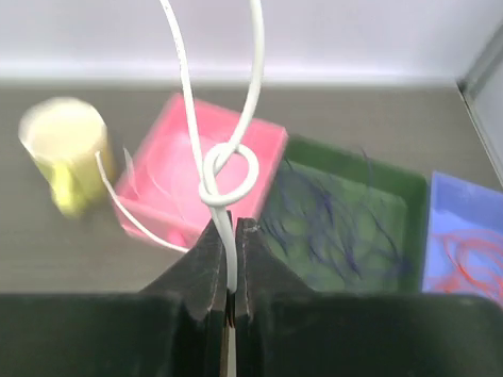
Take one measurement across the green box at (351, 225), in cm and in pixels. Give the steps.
Real size ≈ 19.1 cm
Endpoints: (266, 201), (424, 246)
Apparent size = √((424 - 266)² + (246 - 201)²) = 164 px
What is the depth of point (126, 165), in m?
0.552
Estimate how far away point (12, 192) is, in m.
0.517
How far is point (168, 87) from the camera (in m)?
0.638
